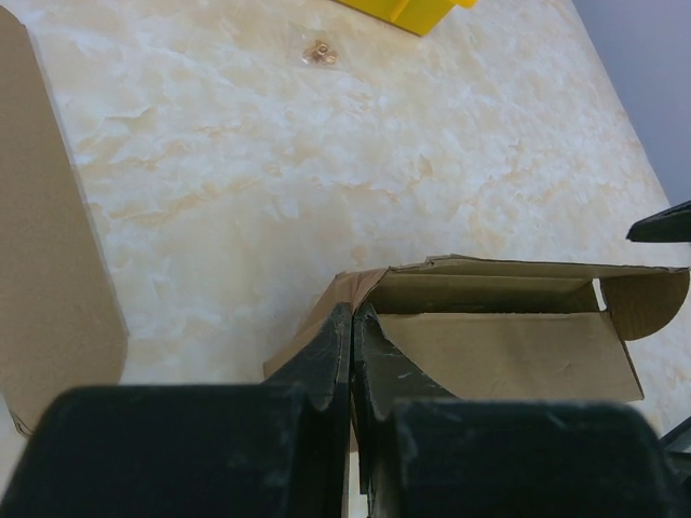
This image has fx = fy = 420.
Operator: Give me the depth of the paper box at pixel (x=507, y=351).
Robot: 191mm
Operator: Is the spot at pixel (x=61, y=352) farther from the camera than the spot at pixel (x=603, y=60)? Yes or no?
Robot: no
Operator: The spot at pixel (x=325, y=243) is how far from the camera?
Robot: 277mm
Operator: Please give distance of the spot at pixel (x=61, y=352) from the spot at pixel (x=15, y=281).
Robot: 37mm
Operator: Find the depth of the spot at pixel (x=367, y=152).
Robot: 323mm
